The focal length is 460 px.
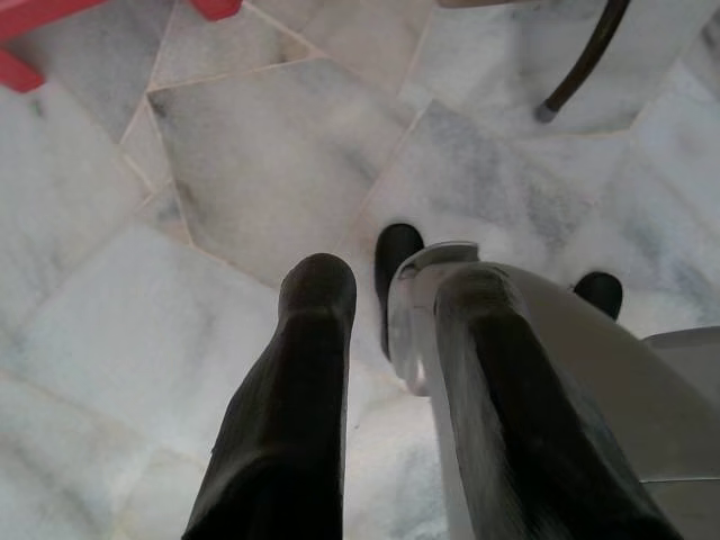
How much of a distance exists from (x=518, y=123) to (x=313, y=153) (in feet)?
0.93

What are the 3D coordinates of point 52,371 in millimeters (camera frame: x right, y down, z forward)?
(-449, 154, 652)

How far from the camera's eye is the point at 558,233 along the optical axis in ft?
2.11

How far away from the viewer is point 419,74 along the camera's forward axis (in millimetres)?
609

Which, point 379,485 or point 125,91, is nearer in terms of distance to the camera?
point 125,91

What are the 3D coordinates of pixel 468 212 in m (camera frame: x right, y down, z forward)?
(0.148, -0.075, 0.639)

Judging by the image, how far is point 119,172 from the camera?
62.1 cm

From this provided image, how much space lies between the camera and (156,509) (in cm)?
67.4

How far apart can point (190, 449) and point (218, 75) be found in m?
0.53

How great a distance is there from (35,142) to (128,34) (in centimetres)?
19.3

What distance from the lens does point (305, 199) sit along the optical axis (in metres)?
0.63

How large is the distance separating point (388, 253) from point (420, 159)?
0.14 m

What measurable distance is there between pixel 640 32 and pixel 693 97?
0.378ft

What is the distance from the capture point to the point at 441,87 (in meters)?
0.61

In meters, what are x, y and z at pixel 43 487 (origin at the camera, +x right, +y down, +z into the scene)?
(-0.471, 0.327, 0.666)

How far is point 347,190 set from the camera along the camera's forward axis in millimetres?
632

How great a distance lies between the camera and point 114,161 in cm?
61.9

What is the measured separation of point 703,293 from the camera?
2.158 ft

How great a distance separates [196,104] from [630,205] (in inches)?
24.29
